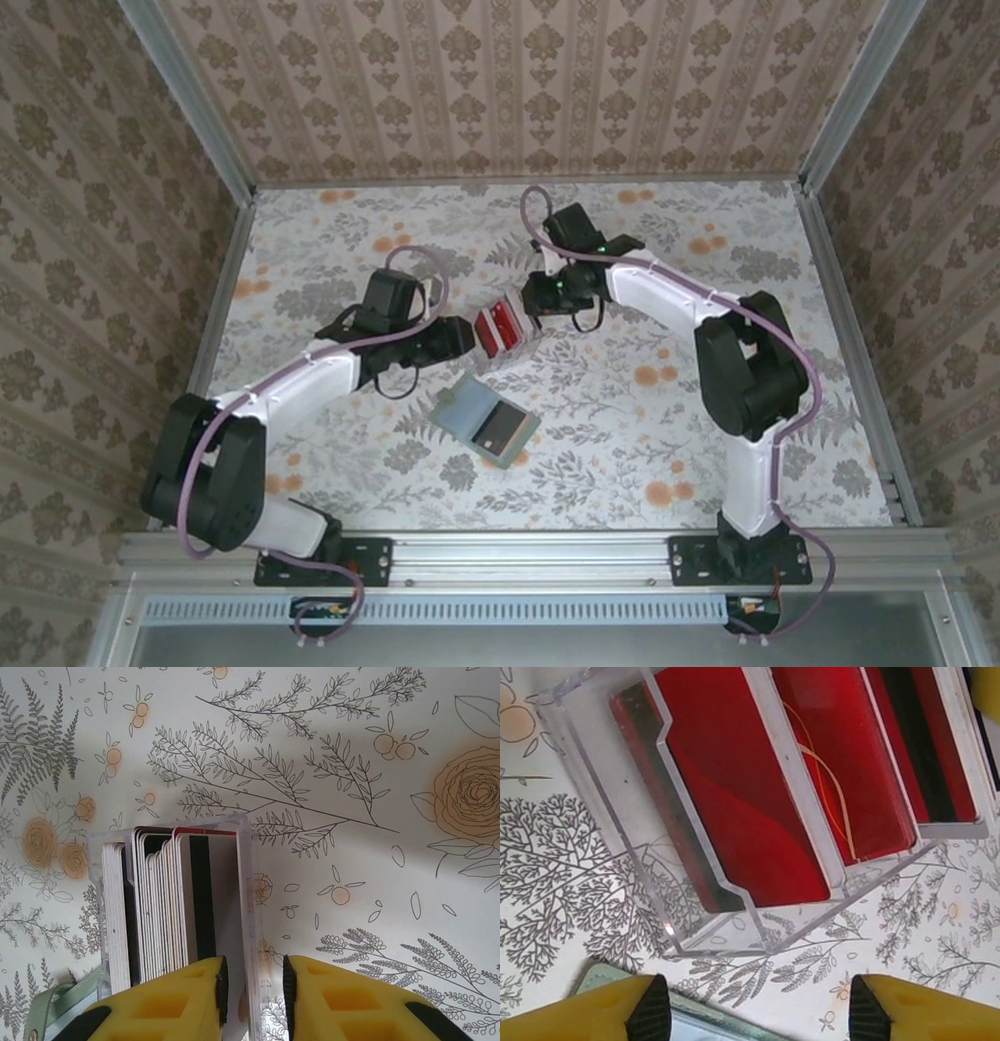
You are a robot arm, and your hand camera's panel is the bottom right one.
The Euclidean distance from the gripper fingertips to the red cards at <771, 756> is 7 cm.
